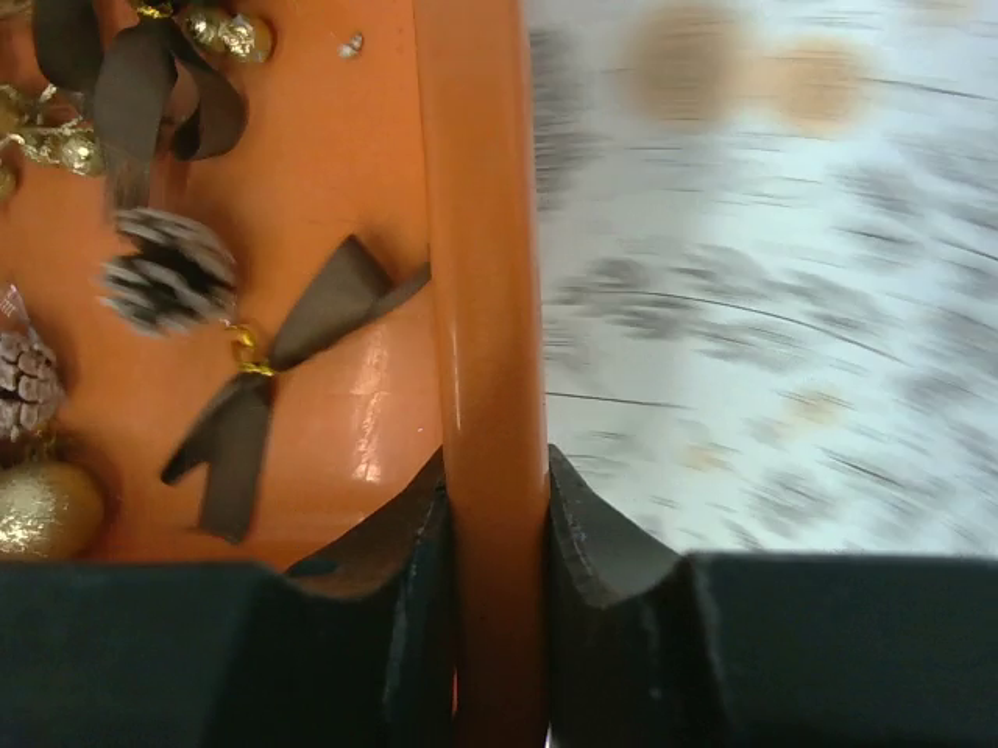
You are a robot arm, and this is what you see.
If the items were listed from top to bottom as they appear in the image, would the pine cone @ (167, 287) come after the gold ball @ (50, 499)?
no

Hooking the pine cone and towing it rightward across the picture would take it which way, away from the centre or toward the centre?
toward the centre

